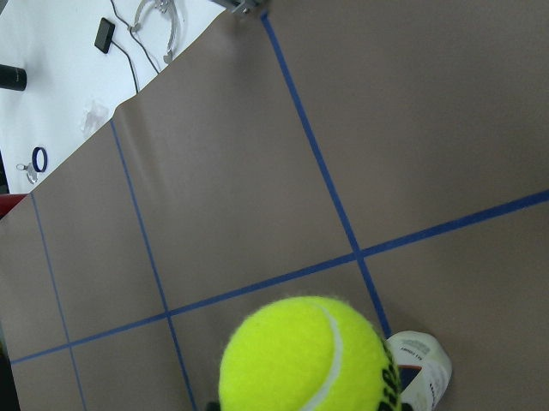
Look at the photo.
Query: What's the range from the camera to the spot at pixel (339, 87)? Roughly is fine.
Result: 52 centimeters
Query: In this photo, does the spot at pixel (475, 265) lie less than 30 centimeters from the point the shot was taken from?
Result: no
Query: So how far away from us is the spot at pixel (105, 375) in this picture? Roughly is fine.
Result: 87 centimeters
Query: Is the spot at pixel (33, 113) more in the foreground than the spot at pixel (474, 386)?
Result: no
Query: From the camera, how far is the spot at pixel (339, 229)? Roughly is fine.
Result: 54 centimeters
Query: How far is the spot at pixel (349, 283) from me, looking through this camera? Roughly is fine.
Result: 53 centimeters
